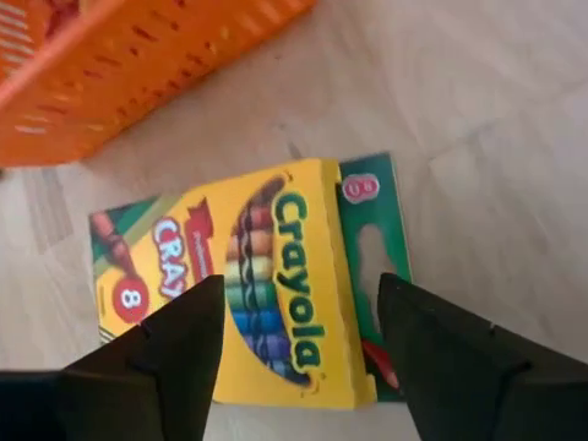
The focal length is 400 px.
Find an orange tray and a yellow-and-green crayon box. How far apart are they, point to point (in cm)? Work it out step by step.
Orange tray: pixel (10, 99), depth ≈ 10.8 cm
Yellow-and-green crayon box: pixel (250, 228), depth ≈ 12.2 cm
Difference across the image ≈ 7.4 cm
Depth difference = 12.2 - 10.8 = 1.4 cm
Total distance = √(difference across the image² + depth difference²) = √(7.4² + 1.4²) = 7.5 cm
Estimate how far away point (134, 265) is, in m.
0.150
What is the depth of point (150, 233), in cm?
14.5
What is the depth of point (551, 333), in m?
0.096
